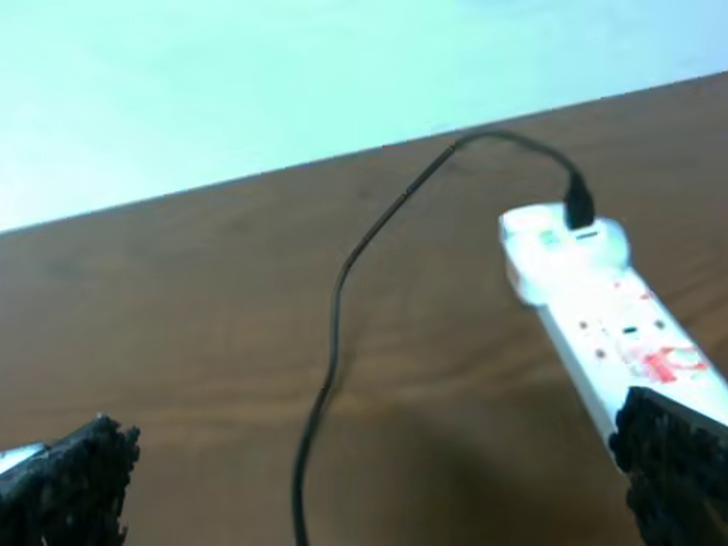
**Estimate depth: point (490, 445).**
27.6cm.

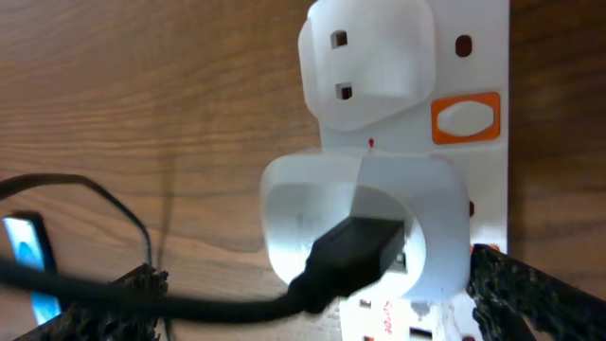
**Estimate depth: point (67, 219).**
29.0cm.

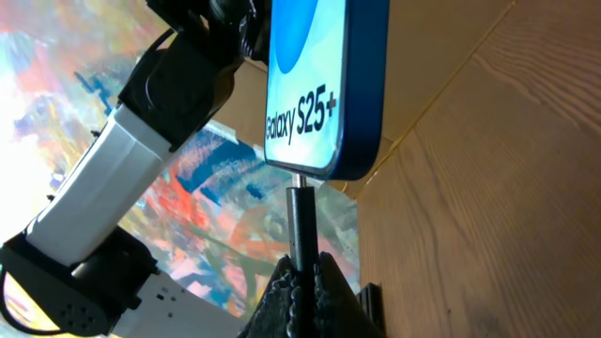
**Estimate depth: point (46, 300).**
28.1cm.

